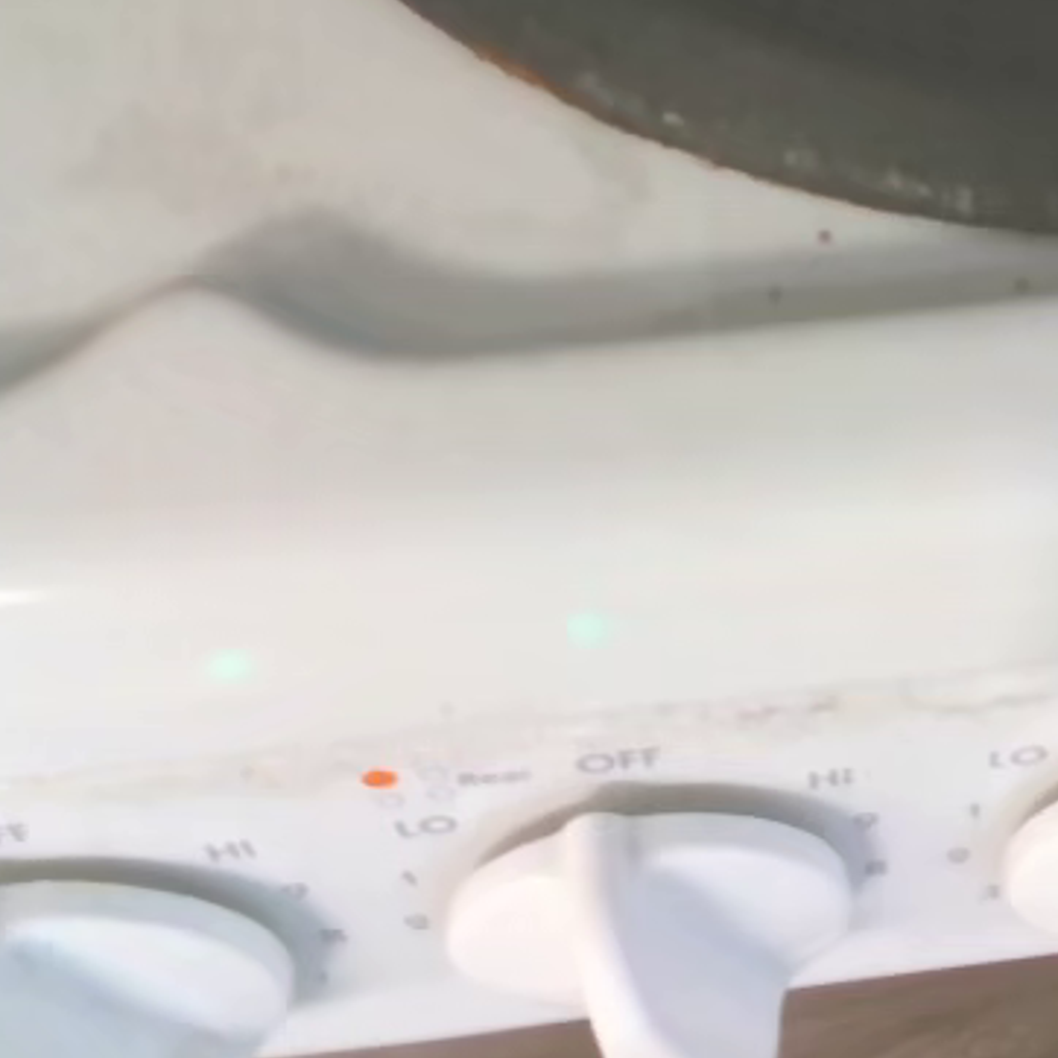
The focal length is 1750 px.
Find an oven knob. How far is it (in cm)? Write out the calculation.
Pixel: (659, 925)
Endpoints: (499, 859), (779, 1005)
Size in pixels = √((779 − 499)² + (1005 − 859)²) = 316 px
Physical size ≈ 4.0 cm
Distance = focal length × physical size ÷ size in pixels = 1750 × 4.0 ÷ 316 = 22.2 cm
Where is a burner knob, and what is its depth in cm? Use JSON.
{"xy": [48, 998], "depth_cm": 19.8}
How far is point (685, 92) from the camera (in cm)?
18.4
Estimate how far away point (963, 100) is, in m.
0.183
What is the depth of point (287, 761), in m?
0.189
